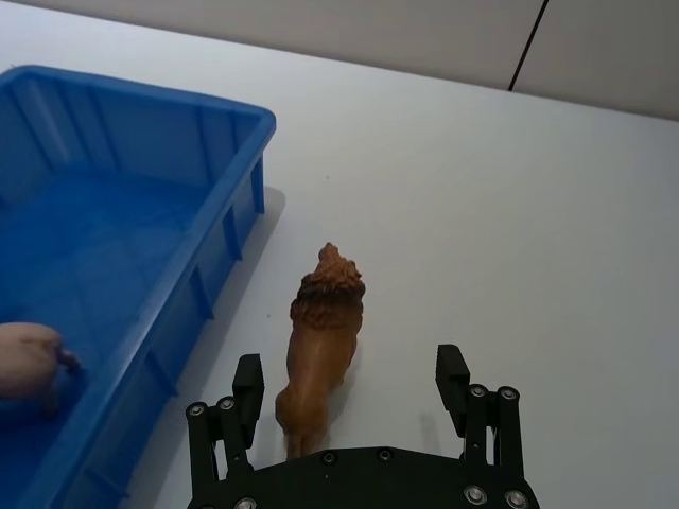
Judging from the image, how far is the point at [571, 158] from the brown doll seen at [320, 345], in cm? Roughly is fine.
34 centimetres

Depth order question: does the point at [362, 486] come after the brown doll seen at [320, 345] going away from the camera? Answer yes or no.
No

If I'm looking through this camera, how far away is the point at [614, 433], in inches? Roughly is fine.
9 inches

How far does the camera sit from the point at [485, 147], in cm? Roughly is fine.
39 centimetres

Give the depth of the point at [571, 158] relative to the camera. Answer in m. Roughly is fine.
0.39 metres

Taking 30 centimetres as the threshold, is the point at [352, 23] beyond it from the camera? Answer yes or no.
Yes

